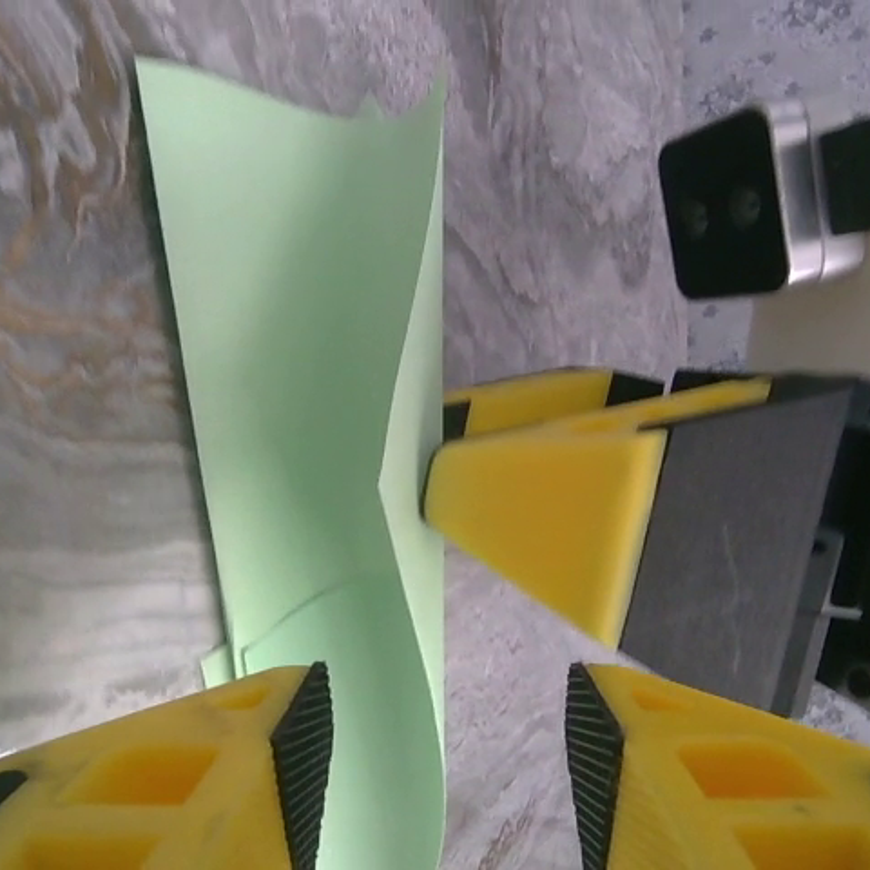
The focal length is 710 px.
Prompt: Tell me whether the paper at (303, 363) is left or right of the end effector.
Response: Left.

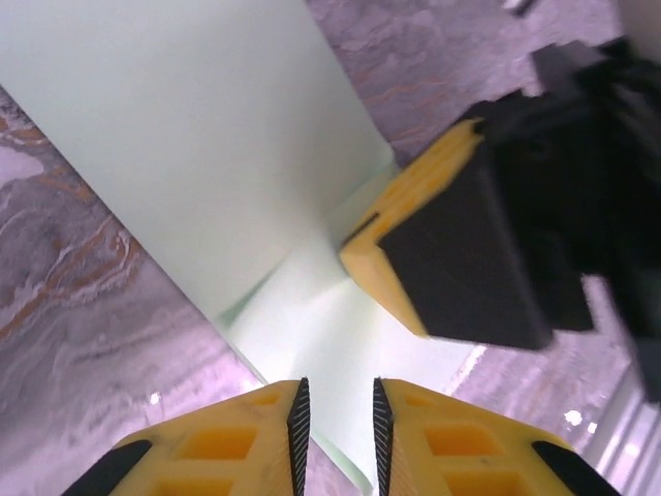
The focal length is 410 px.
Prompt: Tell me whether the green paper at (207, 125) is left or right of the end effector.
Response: Left.

